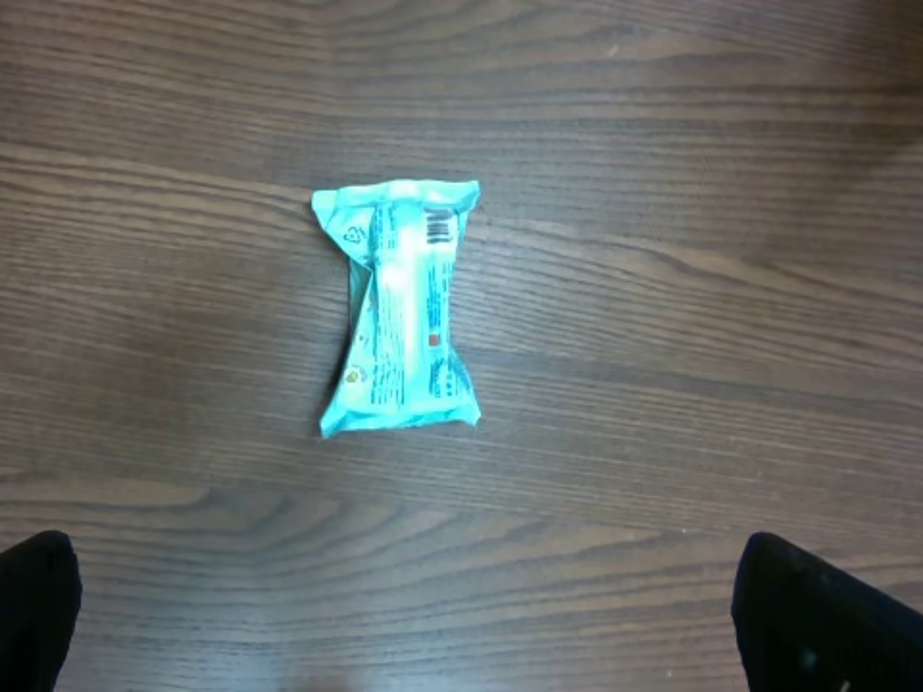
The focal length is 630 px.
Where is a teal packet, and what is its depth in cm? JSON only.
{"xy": [397, 222], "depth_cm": 30.3}
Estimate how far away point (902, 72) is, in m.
0.37
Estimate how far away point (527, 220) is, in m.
0.34
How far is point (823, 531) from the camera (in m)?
0.37
